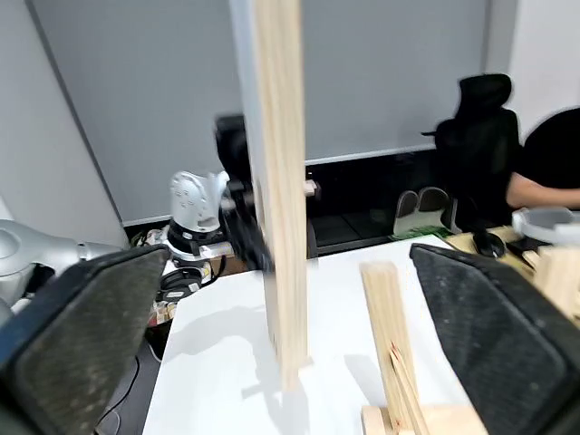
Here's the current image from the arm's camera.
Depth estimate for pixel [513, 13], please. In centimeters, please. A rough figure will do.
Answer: The camera is 109 centimeters from pixel [513, 13].
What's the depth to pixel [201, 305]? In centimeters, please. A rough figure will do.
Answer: I'd say 61 centimeters.
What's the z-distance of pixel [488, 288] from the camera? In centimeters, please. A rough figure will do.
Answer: I'd estimate 6 centimeters.
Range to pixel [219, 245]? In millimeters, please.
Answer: 353 millimeters or so.
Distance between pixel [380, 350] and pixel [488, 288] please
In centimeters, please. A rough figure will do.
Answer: About 28 centimeters, straight-line.
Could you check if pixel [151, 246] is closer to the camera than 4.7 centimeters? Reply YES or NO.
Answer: NO
